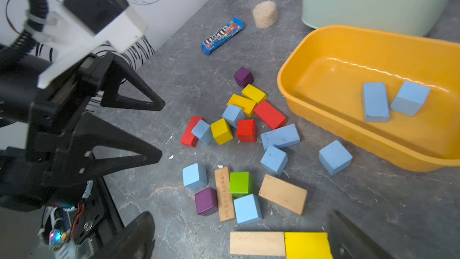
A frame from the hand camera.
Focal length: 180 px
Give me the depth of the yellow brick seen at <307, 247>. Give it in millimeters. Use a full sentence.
The yellow brick seen at <307, 247> appears at a camera distance of 216mm.
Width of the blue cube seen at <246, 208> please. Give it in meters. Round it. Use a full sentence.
Measured across, the blue cube seen at <246, 208> comes to 0.03m.
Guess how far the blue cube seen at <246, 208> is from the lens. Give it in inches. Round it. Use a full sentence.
The blue cube seen at <246, 208> lies at roughly 10in from the camera.
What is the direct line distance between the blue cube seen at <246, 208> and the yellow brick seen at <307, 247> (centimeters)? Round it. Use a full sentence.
A string stretched from the blue cube seen at <246, 208> to the yellow brick seen at <307, 247> would measure 8cm.
